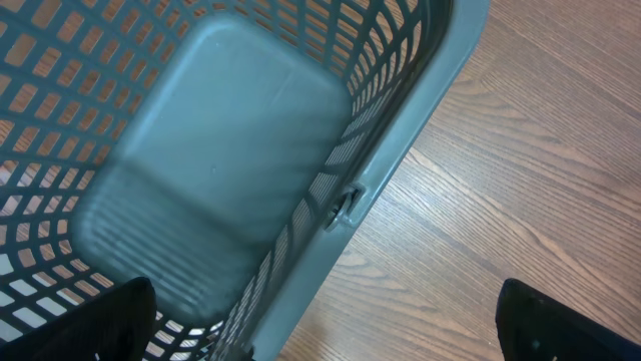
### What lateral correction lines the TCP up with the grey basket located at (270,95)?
66 millimetres left

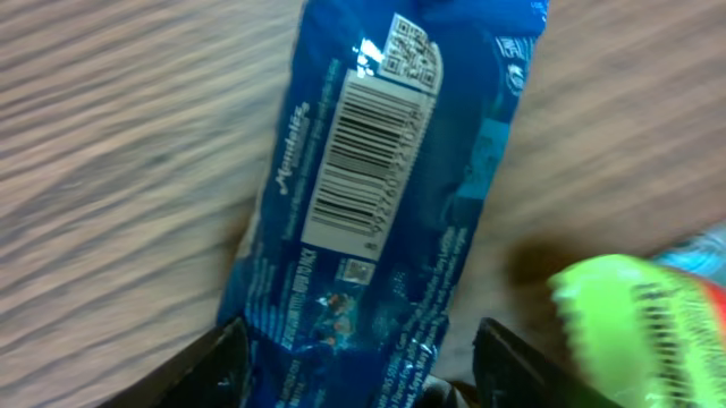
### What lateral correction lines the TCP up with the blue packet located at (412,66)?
10 millimetres right

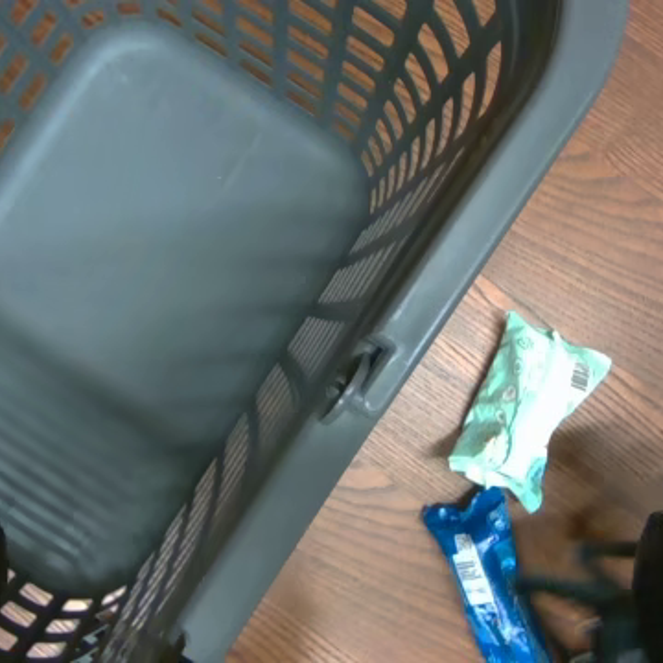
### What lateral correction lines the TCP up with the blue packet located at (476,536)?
113 millimetres right

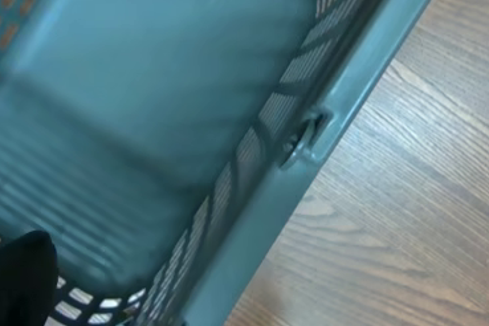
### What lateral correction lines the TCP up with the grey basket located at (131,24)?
141 millimetres left

